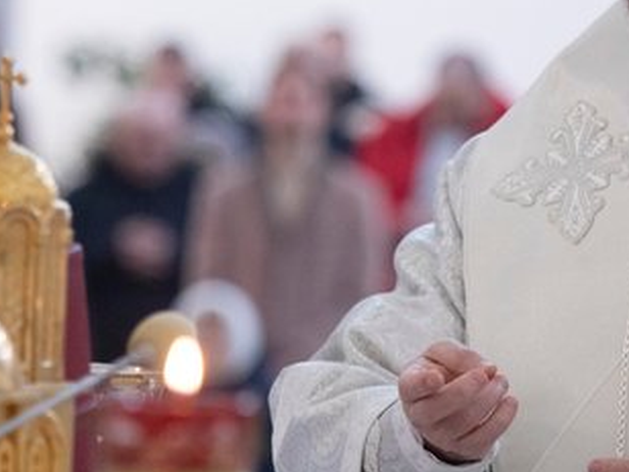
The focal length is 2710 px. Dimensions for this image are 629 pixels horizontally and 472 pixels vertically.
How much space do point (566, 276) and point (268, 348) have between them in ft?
14.1

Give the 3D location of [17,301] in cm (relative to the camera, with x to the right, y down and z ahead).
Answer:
(-27, 6, 248)

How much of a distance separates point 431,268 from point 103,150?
436 centimetres

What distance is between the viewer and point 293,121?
26.3ft

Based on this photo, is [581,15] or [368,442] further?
[581,15]

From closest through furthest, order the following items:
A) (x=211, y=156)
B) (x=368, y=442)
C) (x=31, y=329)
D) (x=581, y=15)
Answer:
(x=31, y=329) → (x=368, y=442) → (x=211, y=156) → (x=581, y=15)

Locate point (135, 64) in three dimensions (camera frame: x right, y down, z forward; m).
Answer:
(-0.60, -0.57, 9.16)

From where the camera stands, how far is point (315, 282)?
25.9 ft

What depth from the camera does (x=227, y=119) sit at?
8670 millimetres

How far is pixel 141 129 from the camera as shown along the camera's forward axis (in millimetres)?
8147

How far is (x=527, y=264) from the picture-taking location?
3.80 metres

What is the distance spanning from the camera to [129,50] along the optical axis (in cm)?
930

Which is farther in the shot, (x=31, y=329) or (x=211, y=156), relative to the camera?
(x=211, y=156)

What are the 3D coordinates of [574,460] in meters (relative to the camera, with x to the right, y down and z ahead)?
(0.34, 0.30, 3.57)

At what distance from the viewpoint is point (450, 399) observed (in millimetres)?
3241

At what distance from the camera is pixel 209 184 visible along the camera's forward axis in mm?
8058

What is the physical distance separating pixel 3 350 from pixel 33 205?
322 millimetres

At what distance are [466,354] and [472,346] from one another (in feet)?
1.67

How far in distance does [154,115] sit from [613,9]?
14.1ft

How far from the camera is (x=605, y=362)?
3639 millimetres

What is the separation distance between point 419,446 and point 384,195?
203 inches

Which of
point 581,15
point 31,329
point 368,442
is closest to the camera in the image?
point 31,329
